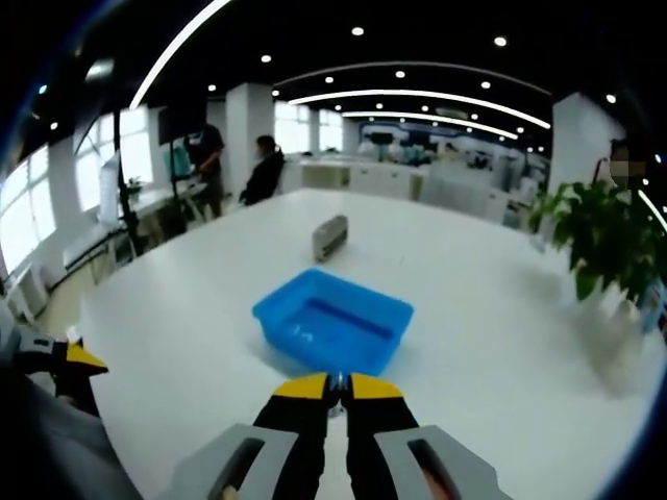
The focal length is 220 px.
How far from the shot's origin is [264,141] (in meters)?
1.730

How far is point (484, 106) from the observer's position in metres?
3.195

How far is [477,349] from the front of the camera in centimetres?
25.5

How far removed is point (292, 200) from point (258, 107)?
11.425 ft

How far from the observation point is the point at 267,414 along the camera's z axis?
0.062 m

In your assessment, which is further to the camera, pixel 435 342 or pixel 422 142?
pixel 422 142

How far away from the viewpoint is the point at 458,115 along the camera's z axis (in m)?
3.703

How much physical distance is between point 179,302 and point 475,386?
1.616ft

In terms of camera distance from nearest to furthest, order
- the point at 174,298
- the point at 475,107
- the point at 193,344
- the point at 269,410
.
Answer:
the point at 269,410, the point at 193,344, the point at 174,298, the point at 475,107

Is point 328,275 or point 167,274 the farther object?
point 167,274

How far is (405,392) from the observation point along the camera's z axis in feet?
0.704

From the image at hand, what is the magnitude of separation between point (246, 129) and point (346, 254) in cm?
375.6

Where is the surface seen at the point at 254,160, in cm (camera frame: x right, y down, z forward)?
(-145.9, -186.4, 343.2)

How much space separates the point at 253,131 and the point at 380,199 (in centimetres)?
343.8

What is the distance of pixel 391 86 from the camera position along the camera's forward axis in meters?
3.268

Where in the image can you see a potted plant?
[600,240]

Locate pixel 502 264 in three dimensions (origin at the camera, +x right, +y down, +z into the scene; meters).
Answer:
(0.444, -0.003, 0.468)

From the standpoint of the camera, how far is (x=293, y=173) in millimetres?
2925
